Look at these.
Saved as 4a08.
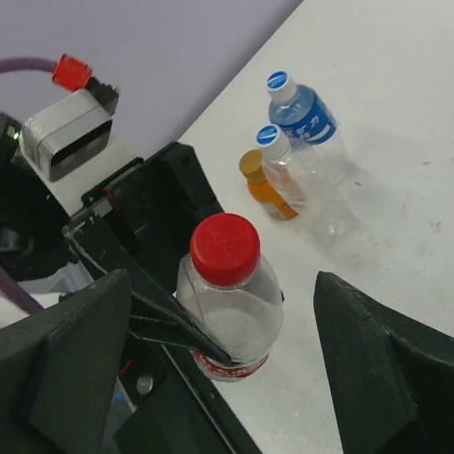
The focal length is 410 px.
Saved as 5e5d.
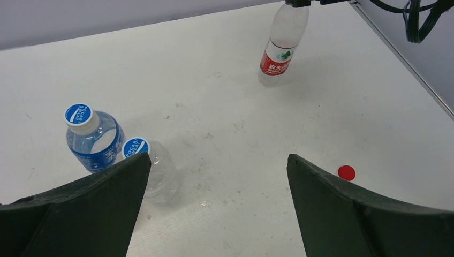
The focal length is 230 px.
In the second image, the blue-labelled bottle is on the left.
